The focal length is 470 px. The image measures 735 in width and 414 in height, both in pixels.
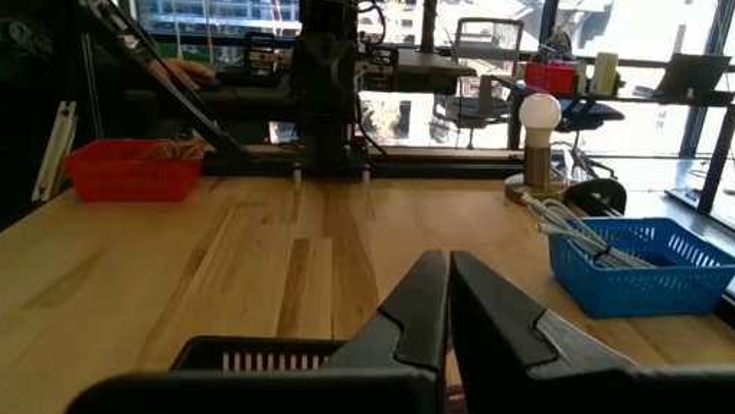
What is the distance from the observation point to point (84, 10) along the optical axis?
2.136 ft

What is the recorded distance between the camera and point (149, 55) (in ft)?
2.432

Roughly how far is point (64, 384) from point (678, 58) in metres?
2.985

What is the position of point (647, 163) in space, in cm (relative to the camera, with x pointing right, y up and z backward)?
(237.6, 36.5, -373.4)

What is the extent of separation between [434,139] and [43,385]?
10.444ft

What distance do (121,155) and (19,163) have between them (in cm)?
18.8

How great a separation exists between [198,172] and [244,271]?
0.253 m

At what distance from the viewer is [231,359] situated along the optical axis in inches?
11.78

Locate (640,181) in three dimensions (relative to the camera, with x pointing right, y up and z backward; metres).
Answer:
(2.210, 0.209, -3.576)

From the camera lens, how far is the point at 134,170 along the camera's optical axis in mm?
620

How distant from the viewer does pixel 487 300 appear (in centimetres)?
7.7

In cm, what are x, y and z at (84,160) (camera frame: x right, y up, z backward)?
(-36.0, 6.0, -62.3)

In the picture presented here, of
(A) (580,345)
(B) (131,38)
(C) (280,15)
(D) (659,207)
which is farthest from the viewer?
(C) (280,15)

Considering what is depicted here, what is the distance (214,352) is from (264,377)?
28.6 centimetres

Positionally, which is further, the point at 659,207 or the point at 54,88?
the point at 659,207

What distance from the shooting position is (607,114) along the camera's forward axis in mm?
2772

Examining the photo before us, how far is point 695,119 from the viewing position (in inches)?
143.87

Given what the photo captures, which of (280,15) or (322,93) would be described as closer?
(322,93)

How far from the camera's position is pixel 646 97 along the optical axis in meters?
2.376

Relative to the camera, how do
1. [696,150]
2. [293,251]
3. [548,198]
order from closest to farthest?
[293,251] < [548,198] < [696,150]

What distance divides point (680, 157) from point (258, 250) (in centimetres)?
435.8

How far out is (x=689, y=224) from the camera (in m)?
2.841
